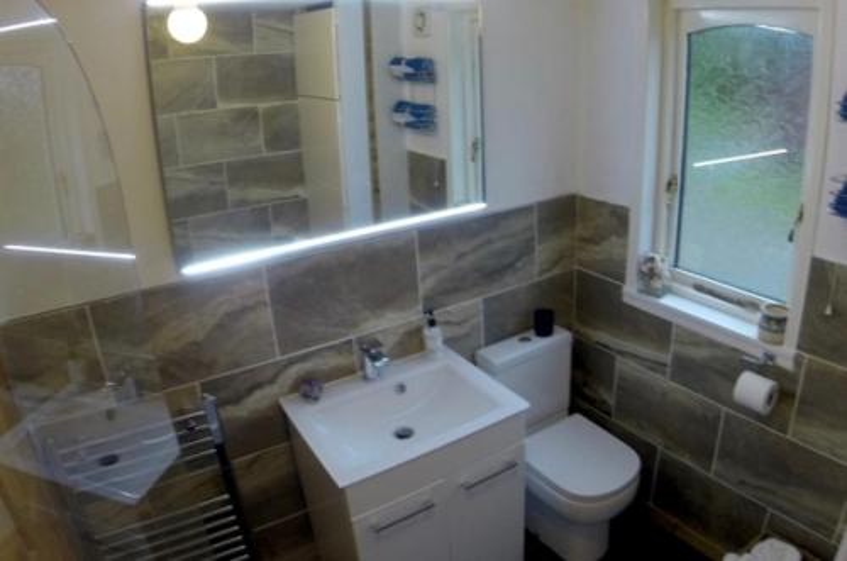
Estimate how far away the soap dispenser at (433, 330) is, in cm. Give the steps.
Endpoints: (430, 308), (435, 352)
Real size: about 15.6 cm
Apparent size = sqrt((435 - 430)^2 + (352 - 308)^2) = 44 px
Focal length: about 650 px
Distance = focal length * real size / apparent size = 650 * 15.6 / 44 = 230.5 cm
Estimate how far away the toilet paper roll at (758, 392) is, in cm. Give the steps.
Endpoints: (734, 383), (776, 402)
Real size: about 14.5 cm
Apparent size = sqrt((776 - 734)^2 + (402 - 383)^2) = 46 px
Distance = focal length * real size / apparent size = 650 * 14.5 / 46 = 204.9 cm
